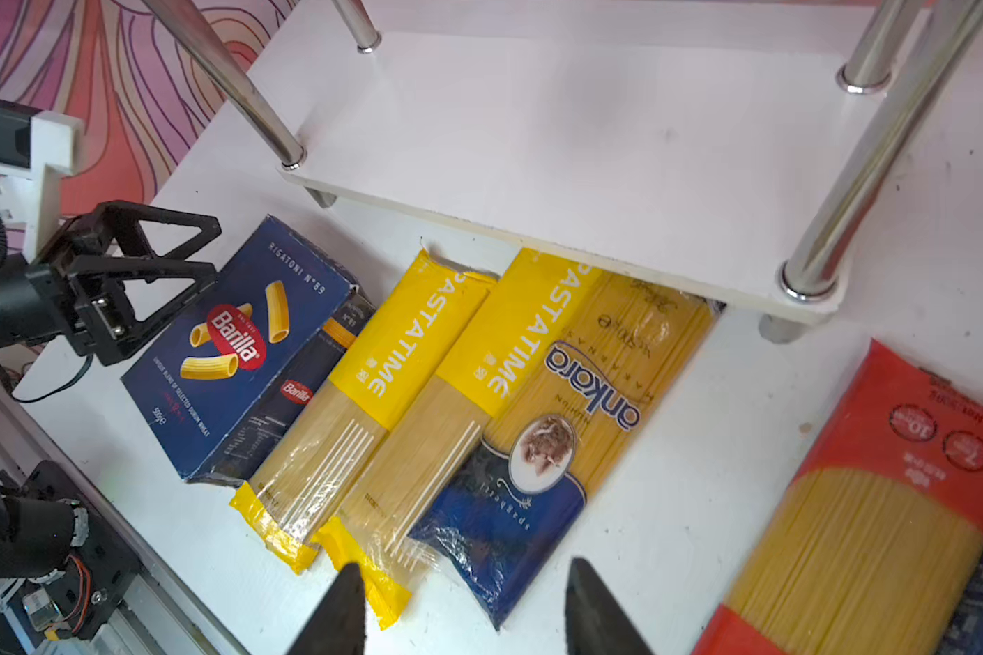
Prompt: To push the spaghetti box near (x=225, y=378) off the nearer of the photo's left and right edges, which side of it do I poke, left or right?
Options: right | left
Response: right

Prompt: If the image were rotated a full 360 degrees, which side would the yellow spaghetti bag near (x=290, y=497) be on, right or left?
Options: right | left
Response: left

